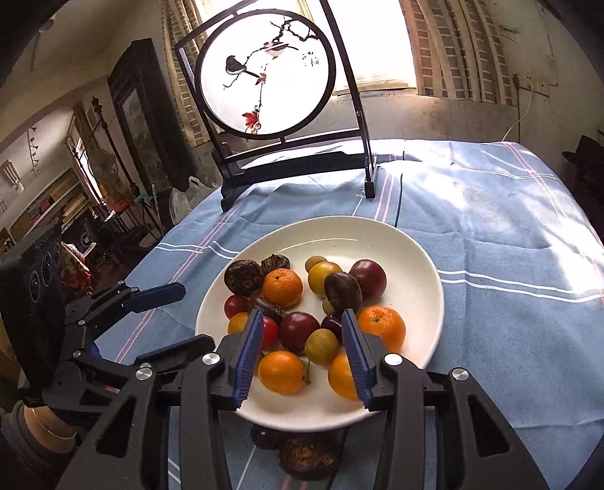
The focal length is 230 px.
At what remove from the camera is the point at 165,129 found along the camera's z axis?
1.219 meters

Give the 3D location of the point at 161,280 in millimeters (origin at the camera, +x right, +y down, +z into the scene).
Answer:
(-272, 46, 385)

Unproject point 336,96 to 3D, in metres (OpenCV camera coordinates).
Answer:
(0.158, -0.766, 0.910)

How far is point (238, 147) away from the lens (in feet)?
4.202

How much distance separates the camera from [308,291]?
0.866ft

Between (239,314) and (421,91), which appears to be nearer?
(239,314)

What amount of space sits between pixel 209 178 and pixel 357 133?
4.278 ft

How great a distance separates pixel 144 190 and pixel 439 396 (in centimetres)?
227.2

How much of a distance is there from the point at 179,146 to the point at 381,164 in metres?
1.492

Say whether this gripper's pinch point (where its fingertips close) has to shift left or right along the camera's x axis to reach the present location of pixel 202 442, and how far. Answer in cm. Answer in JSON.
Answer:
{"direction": "left", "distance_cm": 2.7}

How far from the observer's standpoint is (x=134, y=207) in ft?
7.083

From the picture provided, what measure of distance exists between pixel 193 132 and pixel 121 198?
70.82 inches

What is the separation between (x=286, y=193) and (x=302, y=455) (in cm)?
46.2

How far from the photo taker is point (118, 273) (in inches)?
90.48

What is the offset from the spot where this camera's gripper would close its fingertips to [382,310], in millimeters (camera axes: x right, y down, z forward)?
(62, 7, 46)

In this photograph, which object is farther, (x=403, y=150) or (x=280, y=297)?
(x=403, y=150)

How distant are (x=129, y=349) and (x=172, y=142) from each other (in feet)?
5.021

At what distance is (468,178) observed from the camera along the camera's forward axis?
34.6 cm

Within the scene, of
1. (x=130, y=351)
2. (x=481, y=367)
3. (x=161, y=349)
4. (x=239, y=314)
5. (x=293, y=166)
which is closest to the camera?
(x=161, y=349)

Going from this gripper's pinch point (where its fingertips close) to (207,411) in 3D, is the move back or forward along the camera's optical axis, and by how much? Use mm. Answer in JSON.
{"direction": "back", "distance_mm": 77}

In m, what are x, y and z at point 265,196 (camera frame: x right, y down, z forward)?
(-0.083, -0.133, 0.502)

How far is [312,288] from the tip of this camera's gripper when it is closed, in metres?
0.109

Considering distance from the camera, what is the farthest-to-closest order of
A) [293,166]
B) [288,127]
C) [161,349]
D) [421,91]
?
[421,91]
[293,166]
[288,127]
[161,349]

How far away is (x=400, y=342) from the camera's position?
16.4cm

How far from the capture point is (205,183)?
4.758 feet

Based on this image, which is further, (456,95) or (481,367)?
(456,95)

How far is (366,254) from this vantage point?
27.1 cm
